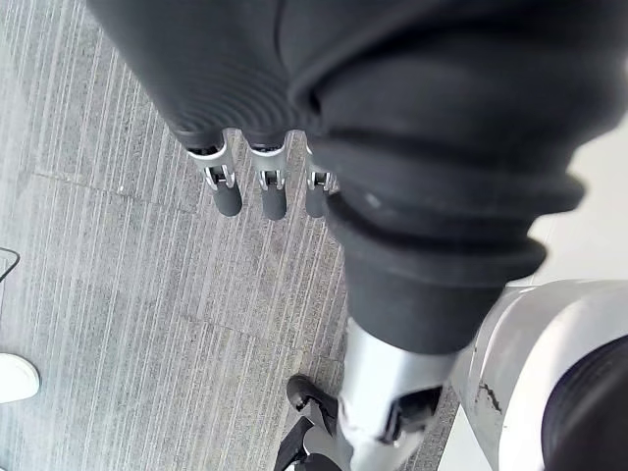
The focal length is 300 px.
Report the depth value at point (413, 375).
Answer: 75 mm
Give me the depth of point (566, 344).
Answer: 136 mm
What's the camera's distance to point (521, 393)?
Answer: 141 mm
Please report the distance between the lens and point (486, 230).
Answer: 61 mm
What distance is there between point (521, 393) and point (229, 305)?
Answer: 582 mm
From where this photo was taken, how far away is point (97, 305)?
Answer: 663 mm
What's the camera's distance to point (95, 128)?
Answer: 607 mm
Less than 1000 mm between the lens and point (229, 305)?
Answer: yes
